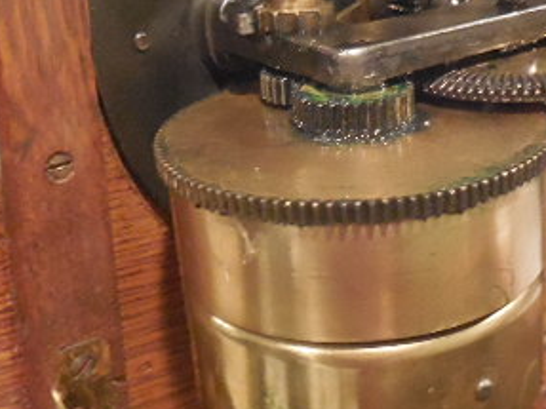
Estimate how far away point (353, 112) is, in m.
0.194
